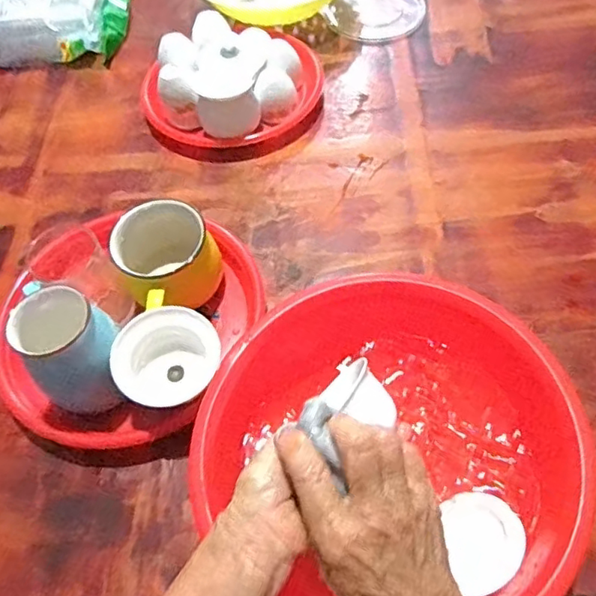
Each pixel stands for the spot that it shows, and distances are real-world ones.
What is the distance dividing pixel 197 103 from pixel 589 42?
528 millimetres

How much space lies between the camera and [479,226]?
59.9 centimetres

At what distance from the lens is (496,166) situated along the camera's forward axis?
63.7cm

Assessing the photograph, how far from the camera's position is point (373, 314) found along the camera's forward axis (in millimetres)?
483

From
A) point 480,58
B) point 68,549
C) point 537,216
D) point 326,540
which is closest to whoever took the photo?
point 326,540

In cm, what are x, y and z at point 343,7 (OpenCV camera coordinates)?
(6.8, -42.7, 83.0)

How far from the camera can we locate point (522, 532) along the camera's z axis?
1.324 ft

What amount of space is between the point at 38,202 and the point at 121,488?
36.1cm

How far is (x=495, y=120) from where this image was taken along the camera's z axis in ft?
2.214

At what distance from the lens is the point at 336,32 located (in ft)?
2.648

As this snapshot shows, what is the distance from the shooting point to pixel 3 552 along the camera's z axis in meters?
0.481

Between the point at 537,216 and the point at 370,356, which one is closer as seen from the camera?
the point at 370,356

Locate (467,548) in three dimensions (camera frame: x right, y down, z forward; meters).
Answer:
(0.124, 0.183, 0.410)

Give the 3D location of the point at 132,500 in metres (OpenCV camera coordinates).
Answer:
(-0.140, 0.172, 0.489)

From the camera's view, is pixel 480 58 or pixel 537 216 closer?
pixel 537 216

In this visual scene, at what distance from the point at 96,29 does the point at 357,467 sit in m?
0.731

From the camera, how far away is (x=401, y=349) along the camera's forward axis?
0.501 m

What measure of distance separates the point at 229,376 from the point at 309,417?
11.7 centimetres

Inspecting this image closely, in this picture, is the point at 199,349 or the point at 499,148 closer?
the point at 199,349

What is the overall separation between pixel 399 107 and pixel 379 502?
53.8 cm

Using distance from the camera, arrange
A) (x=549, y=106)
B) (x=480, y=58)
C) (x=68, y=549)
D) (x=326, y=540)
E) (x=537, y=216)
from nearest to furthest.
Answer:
(x=326, y=540)
(x=68, y=549)
(x=537, y=216)
(x=549, y=106)
(x=480, y=58)

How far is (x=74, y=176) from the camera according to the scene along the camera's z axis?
694 millimetres

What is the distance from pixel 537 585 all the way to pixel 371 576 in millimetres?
126
